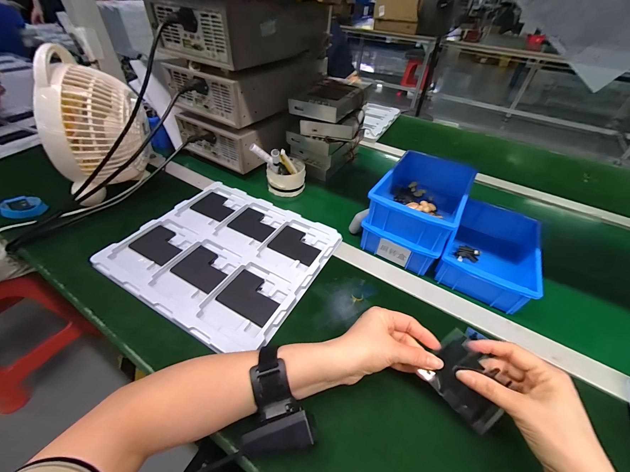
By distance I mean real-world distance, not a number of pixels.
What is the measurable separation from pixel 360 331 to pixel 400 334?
5.8cm

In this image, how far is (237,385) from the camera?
25.7 cm

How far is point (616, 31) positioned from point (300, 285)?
0.69m

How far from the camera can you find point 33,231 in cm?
44.5

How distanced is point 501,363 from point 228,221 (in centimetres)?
46.2

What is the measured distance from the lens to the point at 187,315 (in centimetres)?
36.5

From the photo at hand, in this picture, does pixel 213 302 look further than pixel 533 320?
No

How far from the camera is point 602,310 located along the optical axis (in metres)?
0.50

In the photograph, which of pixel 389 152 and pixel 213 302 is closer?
pixel 213 302

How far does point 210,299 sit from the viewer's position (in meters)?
0.39

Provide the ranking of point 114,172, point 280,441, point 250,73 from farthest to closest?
1. point 250,73
2. point 114,172
3. point 280,441

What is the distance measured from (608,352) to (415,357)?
47.1 cm

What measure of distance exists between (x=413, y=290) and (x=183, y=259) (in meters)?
0.38

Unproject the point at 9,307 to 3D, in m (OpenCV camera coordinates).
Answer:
(-1.090, 0.254, 0.950)

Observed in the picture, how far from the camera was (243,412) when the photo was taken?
262 mm

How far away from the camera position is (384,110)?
99.1 cm

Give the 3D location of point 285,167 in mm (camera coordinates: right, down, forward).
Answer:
(-61, -140, 546)

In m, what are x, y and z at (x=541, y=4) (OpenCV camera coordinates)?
(0.414, -0.423, 0.485)

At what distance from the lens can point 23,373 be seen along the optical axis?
2.828 ft

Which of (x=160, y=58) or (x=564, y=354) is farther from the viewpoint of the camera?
(x=160, y=58)

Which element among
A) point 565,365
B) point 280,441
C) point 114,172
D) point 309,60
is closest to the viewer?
point 280,441

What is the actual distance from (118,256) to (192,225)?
0.14m

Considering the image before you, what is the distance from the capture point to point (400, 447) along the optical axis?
0.28 meters
